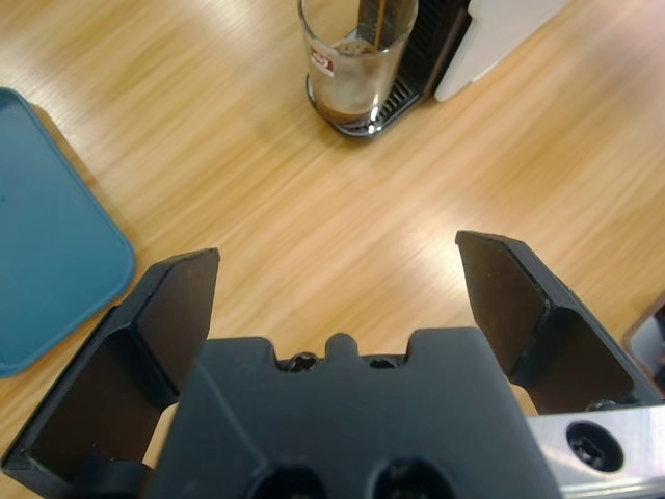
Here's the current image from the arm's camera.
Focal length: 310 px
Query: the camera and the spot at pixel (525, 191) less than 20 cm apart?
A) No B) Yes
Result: A
